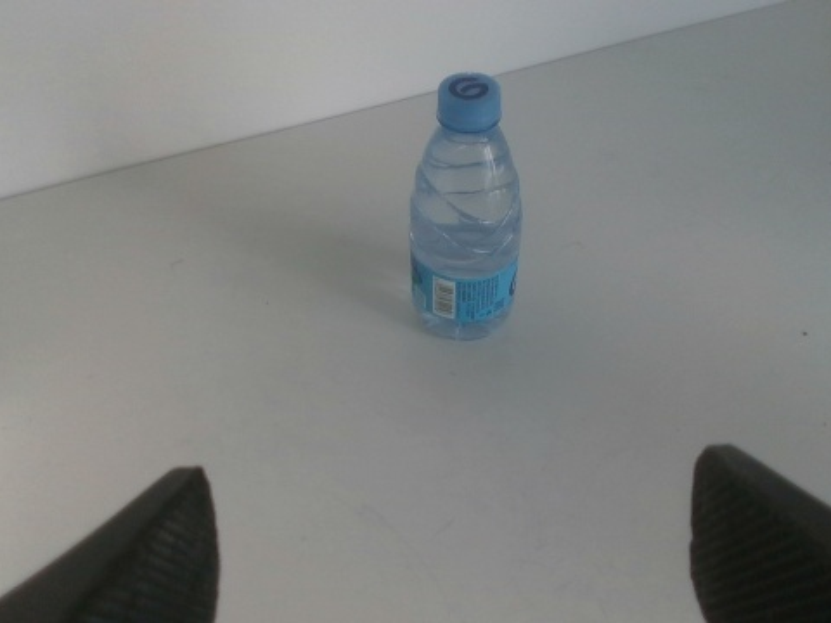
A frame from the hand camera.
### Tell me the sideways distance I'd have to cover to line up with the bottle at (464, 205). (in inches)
0.4 to the right

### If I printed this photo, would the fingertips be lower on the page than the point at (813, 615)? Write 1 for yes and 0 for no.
0

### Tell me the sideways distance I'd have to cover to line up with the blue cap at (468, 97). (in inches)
0.5 to the right

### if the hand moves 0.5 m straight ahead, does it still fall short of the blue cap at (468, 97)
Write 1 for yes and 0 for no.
0

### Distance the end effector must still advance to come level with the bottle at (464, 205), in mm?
297

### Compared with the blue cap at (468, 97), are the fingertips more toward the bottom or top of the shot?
bottom

